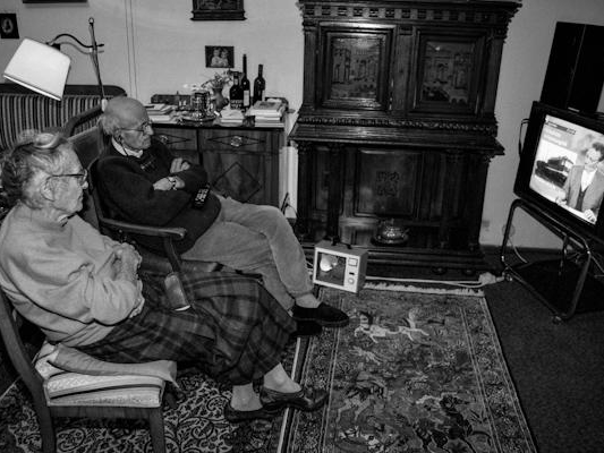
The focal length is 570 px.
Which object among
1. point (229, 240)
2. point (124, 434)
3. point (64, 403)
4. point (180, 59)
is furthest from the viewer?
point (180, 59)

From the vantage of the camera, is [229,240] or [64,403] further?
[229,240]

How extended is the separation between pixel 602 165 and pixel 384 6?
1609 millimetres

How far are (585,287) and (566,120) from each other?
3.66 ft

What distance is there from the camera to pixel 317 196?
4272mm

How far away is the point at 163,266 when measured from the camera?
286cm

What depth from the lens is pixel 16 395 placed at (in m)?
2.76

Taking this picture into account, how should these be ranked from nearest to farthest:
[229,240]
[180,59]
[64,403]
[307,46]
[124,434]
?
[64,403] → [124,434] → [229,240] → [307,46] → [180,59]

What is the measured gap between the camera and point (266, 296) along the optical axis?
98.9 inches

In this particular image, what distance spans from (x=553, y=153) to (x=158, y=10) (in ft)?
9.86

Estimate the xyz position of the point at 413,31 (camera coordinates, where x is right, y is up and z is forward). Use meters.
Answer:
(0.71, 1.25, 3.64)

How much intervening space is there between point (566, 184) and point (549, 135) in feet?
1.15

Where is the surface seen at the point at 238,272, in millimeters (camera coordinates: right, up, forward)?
(-342, -248, 3094)

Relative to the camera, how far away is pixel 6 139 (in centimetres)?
465

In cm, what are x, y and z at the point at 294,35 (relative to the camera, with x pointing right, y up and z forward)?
(-6, 142, 425)

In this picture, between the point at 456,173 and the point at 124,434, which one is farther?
the point at 456,173

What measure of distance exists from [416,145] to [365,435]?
1924 mm

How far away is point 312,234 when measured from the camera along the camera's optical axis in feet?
13.7

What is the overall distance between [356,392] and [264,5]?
2.86 m

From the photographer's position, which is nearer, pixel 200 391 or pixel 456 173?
pixel 200 391

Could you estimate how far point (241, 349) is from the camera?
2.37 m

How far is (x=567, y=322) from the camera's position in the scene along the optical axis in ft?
11.5

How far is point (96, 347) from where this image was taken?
2107 mm
